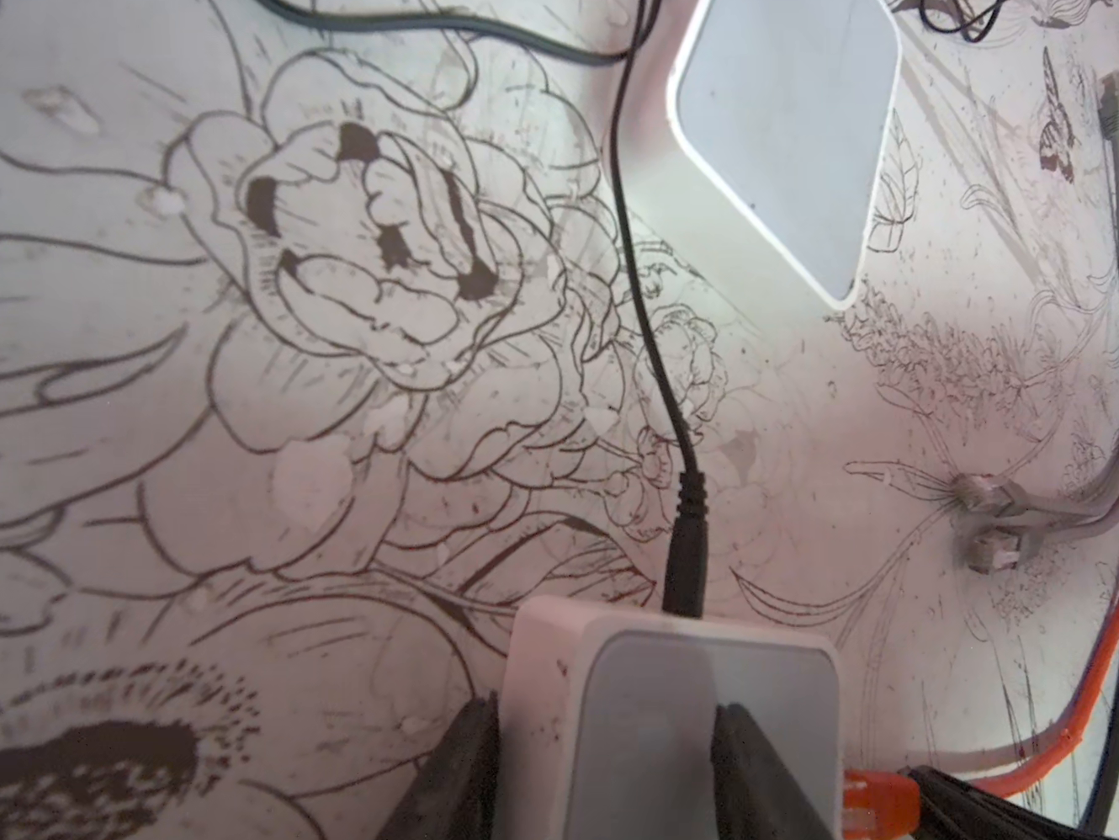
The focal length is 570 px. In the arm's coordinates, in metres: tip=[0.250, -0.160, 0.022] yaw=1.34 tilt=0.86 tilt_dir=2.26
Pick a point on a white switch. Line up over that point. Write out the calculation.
White switch: at (670, 672)
Where the gripper would land: (600, 741)
Gap right in the image: about 0.004 m
Gap up in the image: about 0.012 m
Image right, in the arm's axes = (cos(yaw), sin(yaw)) = (cos(1.34), sin(1.34)) = (0.229, 0.973)
Image up, in the arm's axes = (-sin(yaw), cos(yaw)) = (-0.973, 0.229)
Move = gap right * image right + gap up * image up = 0.004 * (0.229, 0.973) + 0.012 * (-0.973, 0.229) = (-0.011, 0.007) m
New position = tip + move = (0.250, -0.160) + (-0.011, 0.007) = (0.239, -0.153) m
Distance to move = sqrt((-0.011)^2 + 0.007^2) = 0.013 m
Lined up before the move (within 0.02 m)? 0.013 < 0.02, so yes
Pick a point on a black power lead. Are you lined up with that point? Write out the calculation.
Black power lead: at (683, 550)
Where the gripper would land: (600, 741)
Gap right in the image: about 0.022 m
Gap up in the image: about 0.029 m
Image right, in the arm's axes = (cos(yaw), sin(yaw)) = (cos(1.34), sin(1.34)) = (0.229, 0.973)
Image up, in the arm's axes = (-sin(yaw), cos(yaw)) = (-0.973, 0.229)
Move = gap right * image right + gap up * image up = 0.022 * (0.229, 0.973) + 0.029 * (-0.973, 0.229) = (-0.023, 0.028) m
New position = tip + move = (0.250, -0.160) + (-0.023, 0.028) = (0.227, -0.132) m
Distance to move = sqrt((-0.023)^2 + 0.028^2) = 0.036 m
Lined up (within 0.02 m)? 0.036 >= 0.02, so no
